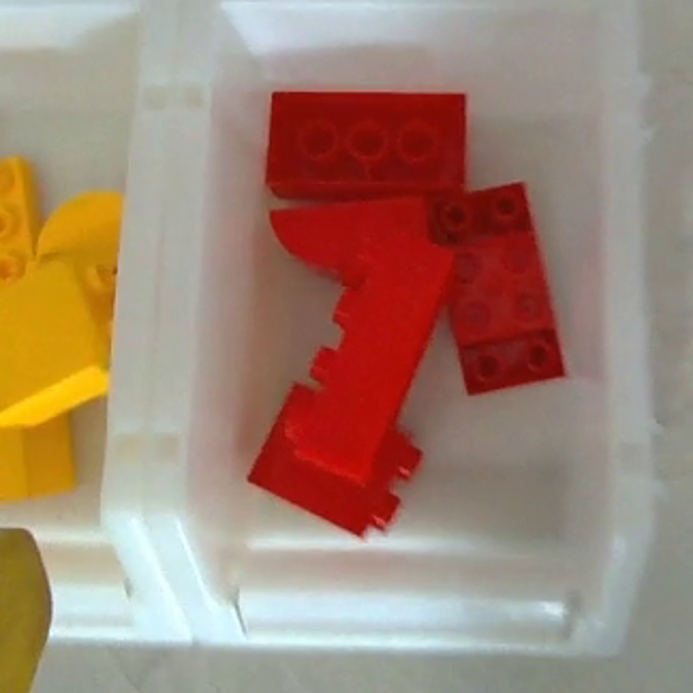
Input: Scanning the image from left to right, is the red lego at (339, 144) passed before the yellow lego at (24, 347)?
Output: no
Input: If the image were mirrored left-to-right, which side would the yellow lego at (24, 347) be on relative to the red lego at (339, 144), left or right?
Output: right
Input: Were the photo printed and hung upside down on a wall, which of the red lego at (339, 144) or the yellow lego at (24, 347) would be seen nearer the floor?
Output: the red lego
